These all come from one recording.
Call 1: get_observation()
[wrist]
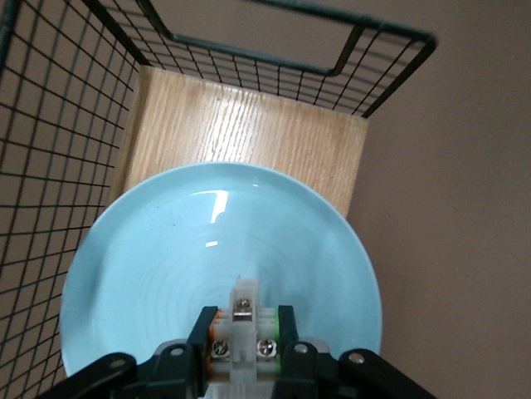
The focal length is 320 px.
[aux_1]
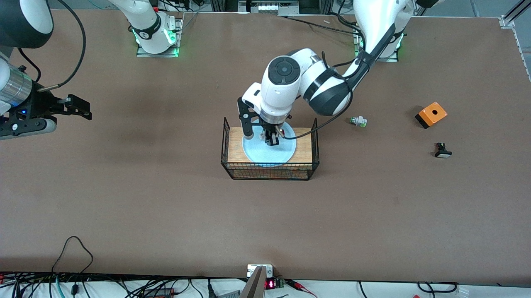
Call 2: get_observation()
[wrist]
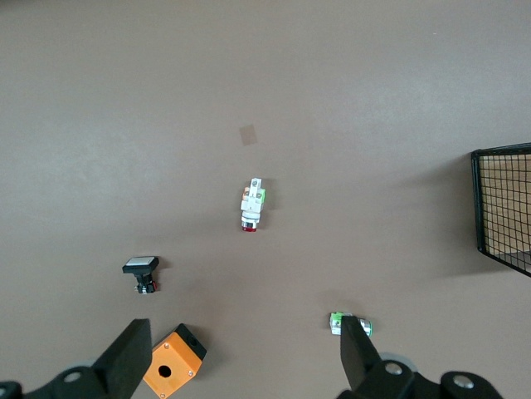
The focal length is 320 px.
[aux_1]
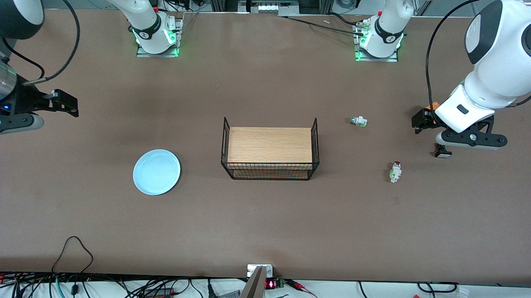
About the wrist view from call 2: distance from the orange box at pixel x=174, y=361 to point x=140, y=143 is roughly 358 mm
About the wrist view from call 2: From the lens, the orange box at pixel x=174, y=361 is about 509 mm away.
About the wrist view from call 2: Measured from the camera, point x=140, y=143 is 531 mm away.
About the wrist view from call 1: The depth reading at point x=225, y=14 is 389 mm.
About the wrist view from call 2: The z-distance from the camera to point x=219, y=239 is 541 mm.
